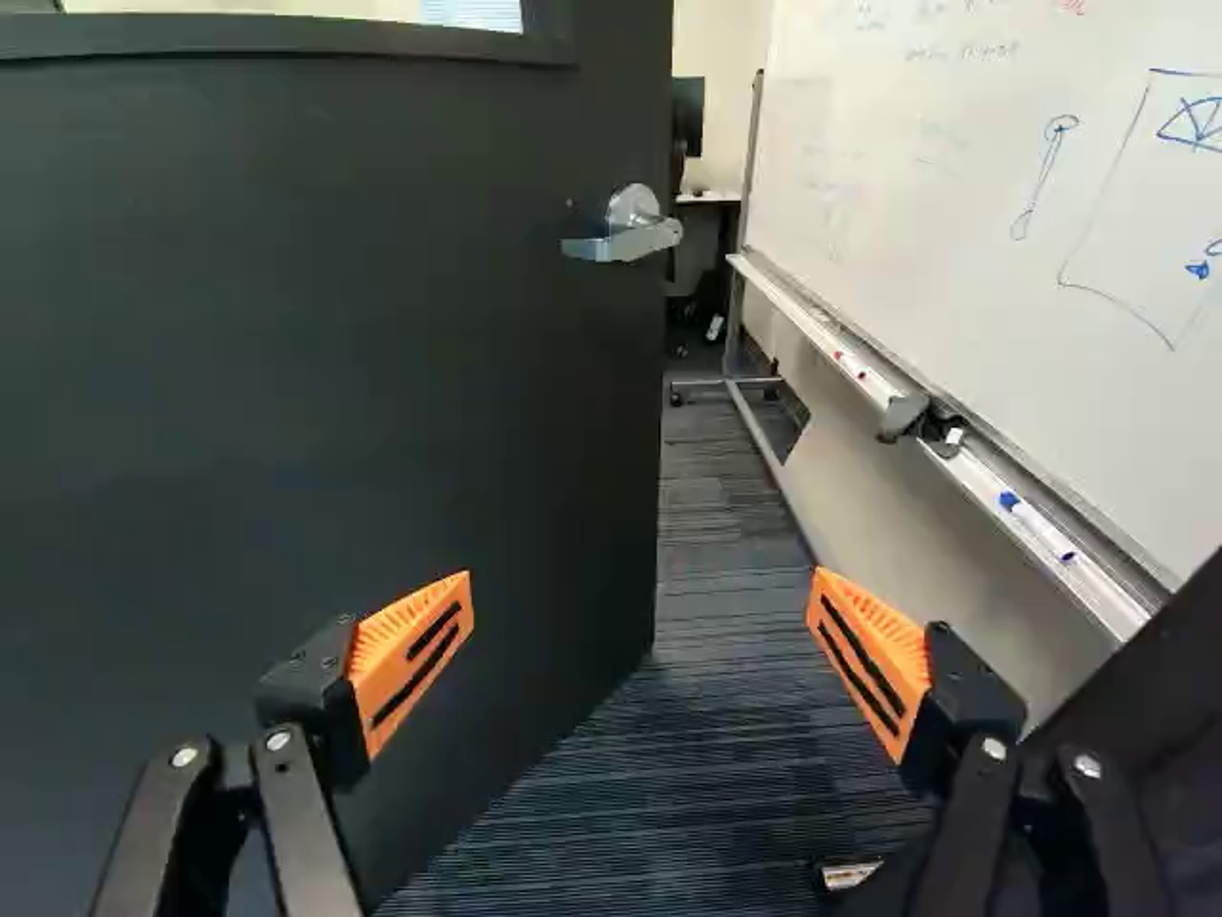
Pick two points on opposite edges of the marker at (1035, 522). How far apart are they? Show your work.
Physical size: about 11.5 cm
Edge pixels: (1003, 492), (1072, 557)
Size in pixels = sqrt((1072 - 1003)^2 + (557 - 492)^2) = 95 px
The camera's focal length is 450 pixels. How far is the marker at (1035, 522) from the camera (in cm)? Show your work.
Distance from the camera = focal length * physical size / size in pixels = 450 * 11.5 / 95 = 54.5 cm
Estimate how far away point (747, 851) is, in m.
0.853
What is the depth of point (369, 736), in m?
0.122
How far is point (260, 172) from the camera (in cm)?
30.4
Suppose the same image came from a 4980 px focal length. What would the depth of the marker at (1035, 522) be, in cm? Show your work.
Distance from the camera = focal length * physical size / size in pixels = 4980 * 11.5 / 95 = 602.8 cm
